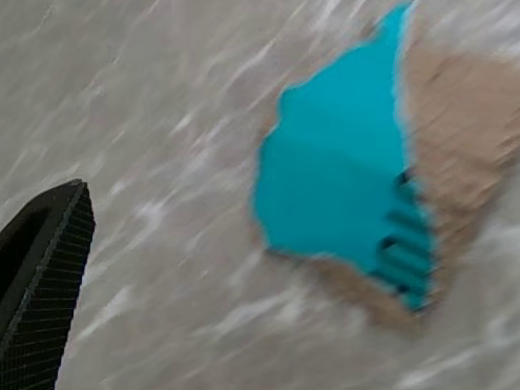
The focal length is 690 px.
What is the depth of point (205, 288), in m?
0.24
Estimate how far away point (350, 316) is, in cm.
22.3
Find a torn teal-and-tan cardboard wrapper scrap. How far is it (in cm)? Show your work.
Pixel: (389, 146)
Endpoints: (279, 101), (483, 207)
Apparent size = √((483 - 279)² + (207 - 101)²) = 230 px
Real size ≈ 8.6 cm
Distance from the camera = focal length × real size / apparent size = 690 × 8.6 / 230 = 25.8 cm
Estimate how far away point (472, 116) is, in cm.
24.0
